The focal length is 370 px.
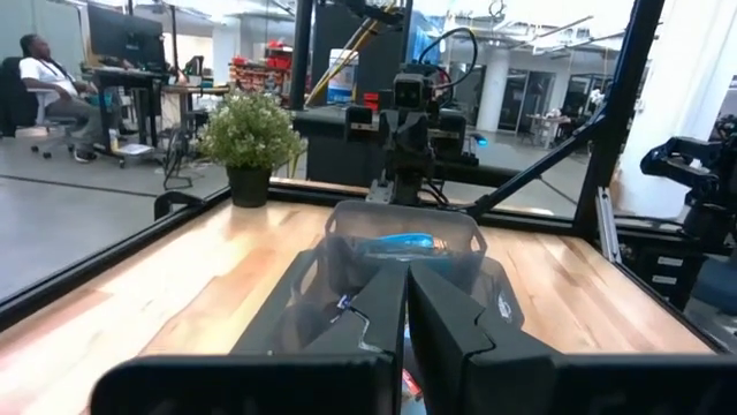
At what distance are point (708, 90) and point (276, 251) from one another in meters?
4.107

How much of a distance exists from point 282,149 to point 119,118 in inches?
149.08

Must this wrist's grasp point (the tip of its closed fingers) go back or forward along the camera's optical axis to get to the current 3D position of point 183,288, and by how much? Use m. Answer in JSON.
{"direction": "forward", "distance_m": 0.338}

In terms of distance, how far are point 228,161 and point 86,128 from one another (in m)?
3.847

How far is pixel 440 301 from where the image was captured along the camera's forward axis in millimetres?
77

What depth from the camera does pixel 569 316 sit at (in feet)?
1.578

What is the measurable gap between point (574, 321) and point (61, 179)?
333.9 centimetres

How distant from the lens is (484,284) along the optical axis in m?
0.414

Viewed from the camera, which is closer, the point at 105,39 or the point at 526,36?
the point at 105,39

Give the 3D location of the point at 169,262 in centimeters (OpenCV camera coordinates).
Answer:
(-27.1, 6.8, 49.7)

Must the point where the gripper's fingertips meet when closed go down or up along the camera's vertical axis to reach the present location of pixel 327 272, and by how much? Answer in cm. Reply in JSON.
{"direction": "down", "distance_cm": 5.0}

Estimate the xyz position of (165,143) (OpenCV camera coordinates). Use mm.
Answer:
(-2076, -680, 3725)

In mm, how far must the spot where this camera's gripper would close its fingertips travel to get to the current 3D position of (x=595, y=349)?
419

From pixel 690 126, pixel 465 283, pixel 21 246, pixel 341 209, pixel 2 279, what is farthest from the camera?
pixel 690 126

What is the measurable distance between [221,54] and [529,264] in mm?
4301

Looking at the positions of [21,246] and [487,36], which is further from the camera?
[487,36]

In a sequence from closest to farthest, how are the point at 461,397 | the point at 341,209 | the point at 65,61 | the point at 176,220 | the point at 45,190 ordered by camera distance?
the point at 461,397 < the point at 341,209 < the point at 176,220 < the point at 45,190 < the point at 65,61

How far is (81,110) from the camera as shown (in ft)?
11.740

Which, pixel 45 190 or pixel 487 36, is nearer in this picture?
pixel 45 190

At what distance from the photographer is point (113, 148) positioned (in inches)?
133.35

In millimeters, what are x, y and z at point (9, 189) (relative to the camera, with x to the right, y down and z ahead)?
(-2371, -142, 2419)

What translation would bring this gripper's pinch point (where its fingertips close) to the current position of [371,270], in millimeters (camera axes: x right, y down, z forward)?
(-11, 48, 313)

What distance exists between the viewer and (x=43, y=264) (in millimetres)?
1721

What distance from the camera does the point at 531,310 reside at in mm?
489

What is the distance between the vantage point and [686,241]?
2.484 ft

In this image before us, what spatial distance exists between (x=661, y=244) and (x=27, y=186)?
339.7 cm

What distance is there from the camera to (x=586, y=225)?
2.509ft
